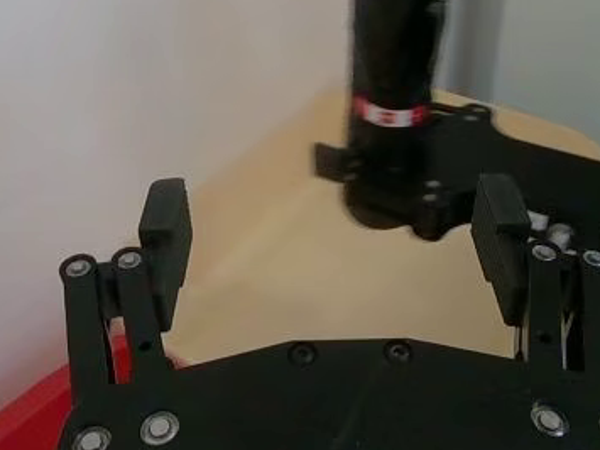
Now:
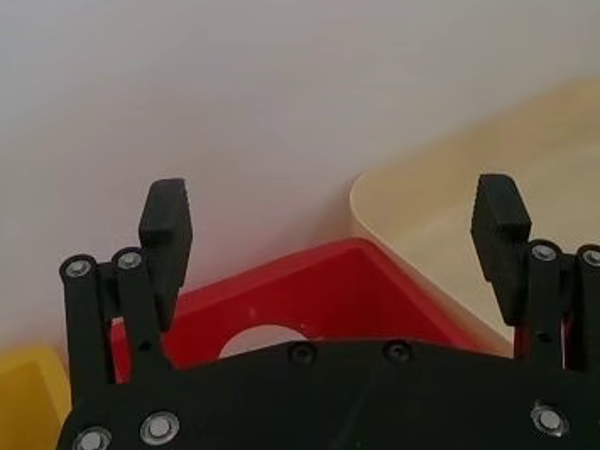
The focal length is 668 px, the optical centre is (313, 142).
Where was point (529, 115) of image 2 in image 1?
[285, 135]
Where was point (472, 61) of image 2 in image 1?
[210, 100]
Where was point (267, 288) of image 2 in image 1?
[10, 423]
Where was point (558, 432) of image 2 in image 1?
on the gripper
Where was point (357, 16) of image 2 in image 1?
[59, 89]
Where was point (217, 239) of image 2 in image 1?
out of view
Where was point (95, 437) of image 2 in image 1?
on the gripper
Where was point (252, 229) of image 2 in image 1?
out of view
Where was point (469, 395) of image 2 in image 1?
on the gripper
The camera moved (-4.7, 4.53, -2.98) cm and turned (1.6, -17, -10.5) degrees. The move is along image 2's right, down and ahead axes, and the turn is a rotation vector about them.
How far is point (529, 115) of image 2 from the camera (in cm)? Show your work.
Same point in image 1: (285, 135)
Lens distortion: small
Without the rotation = (285, 135) rotated by (-1.6, 17, 10.5) degrees = (486, 167)
Parallax in y = 167 − 115 = 52 px
Pixels from centre = 167 − 142 = 25 px
Depth = (focal length × move down − pixels from centre × move ahead) / parallax = (668 × 4.53 − 25 × (-2.98)) / 52 = (3026.04 − (-74.5)) / 52 = 3100.54 / 52 = 59.6 cm
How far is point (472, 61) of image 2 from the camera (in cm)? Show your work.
Same point in image 1: (210, 100)
Lens distortion: small
Without the rotation = (210, 100) rotated by (-1.6, 17, 10.5) degrees = (416, 119)
Parallax in y = 119 − 61 = 58 px
Pixels from centre = 119 − 142 = -23 px
Depth = (focal length × move down − pixels from centre × move ahead) / parallax = (668 × 4.53 − (-23) × (-2.98)) / 58 = (3026.04 − 68.54) / 58 = 2957.5 / 58 = 51.0 cm
